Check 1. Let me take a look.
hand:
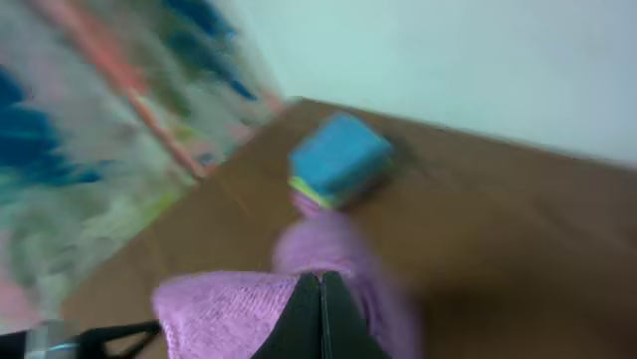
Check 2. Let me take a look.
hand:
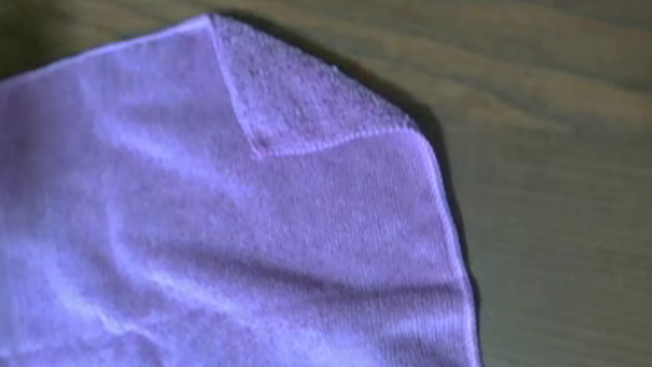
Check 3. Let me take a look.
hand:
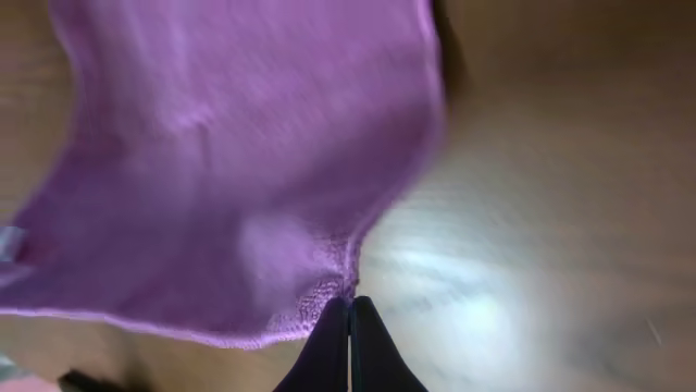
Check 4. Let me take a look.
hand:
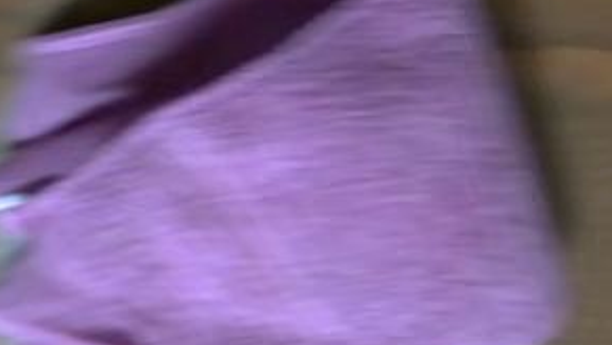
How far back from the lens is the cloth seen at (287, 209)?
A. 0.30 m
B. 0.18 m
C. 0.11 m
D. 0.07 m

B. 0.18 m

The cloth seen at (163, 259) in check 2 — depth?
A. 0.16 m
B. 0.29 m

B. 0.29 m

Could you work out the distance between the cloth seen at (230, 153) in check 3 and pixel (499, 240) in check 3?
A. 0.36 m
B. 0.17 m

B. 0.17 m

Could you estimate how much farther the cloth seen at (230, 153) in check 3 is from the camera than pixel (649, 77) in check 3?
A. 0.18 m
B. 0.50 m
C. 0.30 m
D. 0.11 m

D. 0.11 m

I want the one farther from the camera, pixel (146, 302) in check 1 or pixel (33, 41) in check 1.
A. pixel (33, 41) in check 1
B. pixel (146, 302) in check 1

A. pixel (33, 41) in check 1

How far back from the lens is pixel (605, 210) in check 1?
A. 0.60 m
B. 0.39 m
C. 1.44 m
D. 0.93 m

B. 0.39 m

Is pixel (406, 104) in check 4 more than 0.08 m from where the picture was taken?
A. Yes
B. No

A. Yes

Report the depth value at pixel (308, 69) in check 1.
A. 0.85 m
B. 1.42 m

A. 0.85 m

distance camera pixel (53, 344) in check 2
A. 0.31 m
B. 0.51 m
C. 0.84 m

A. 0.31 m

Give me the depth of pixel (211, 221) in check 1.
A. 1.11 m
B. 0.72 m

B. 0.72 m

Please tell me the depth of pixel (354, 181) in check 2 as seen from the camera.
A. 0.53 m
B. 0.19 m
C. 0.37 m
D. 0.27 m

D. 0.27 m

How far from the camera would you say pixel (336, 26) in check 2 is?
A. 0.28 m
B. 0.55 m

A. 0.28 m

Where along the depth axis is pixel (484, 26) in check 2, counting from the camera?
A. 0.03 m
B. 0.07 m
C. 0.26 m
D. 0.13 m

C. 0.26 m

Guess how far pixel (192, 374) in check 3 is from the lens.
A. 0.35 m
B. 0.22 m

A. 0.35 m

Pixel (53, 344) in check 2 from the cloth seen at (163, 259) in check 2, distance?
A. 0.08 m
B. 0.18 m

A. 0.08 m

